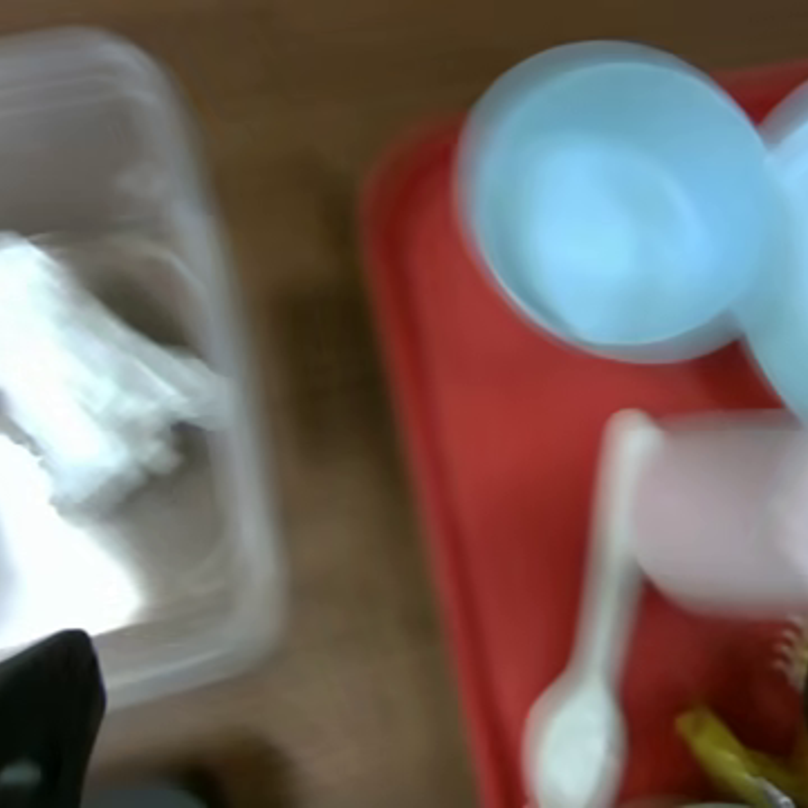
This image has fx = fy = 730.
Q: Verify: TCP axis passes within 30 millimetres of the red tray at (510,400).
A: No
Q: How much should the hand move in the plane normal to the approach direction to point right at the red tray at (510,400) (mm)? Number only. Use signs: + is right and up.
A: (22, -59)
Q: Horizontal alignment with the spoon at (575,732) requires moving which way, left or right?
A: right
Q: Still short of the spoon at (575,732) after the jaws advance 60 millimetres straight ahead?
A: Yes
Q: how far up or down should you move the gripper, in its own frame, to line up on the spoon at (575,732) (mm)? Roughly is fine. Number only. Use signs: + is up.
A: -164
